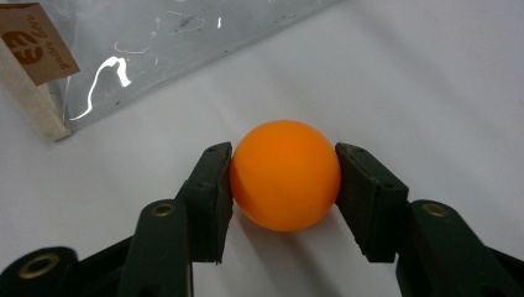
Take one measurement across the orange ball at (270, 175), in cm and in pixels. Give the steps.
Actual size ≈ 3.4 cm
Edge pixels: (230, 175), (340, 175)
Apparent size = 340 - 230 = 110 px
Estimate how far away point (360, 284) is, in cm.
10.4
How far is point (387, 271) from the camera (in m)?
0.105
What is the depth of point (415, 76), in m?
0.141
